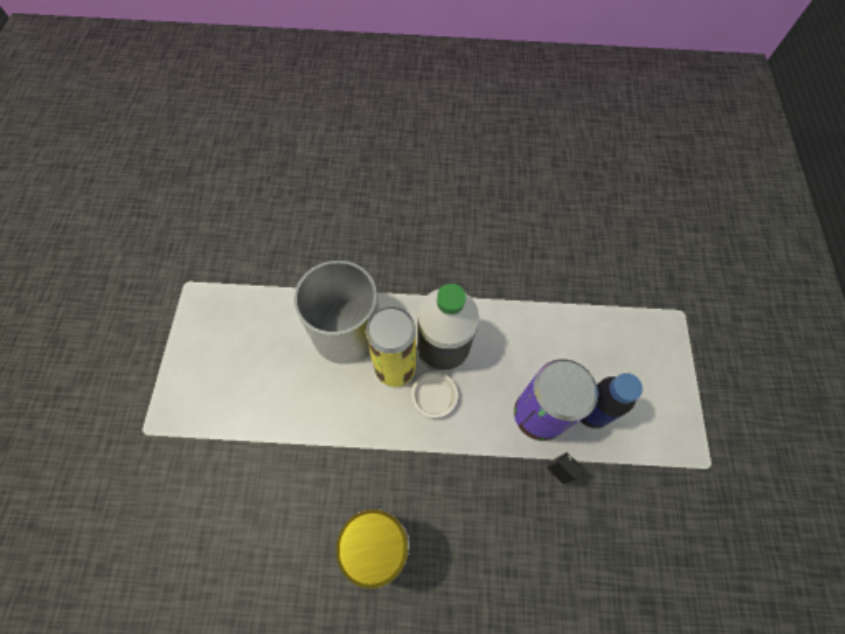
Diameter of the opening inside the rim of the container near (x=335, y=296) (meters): 0.09 m
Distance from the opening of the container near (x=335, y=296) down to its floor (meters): 0.10 m
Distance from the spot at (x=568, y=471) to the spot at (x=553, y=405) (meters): 0.09 m
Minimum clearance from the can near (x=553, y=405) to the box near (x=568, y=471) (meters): 0.02 m
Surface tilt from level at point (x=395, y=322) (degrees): 0 deg
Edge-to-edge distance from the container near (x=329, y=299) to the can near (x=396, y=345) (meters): 0.01 m
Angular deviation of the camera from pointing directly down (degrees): 24 deg
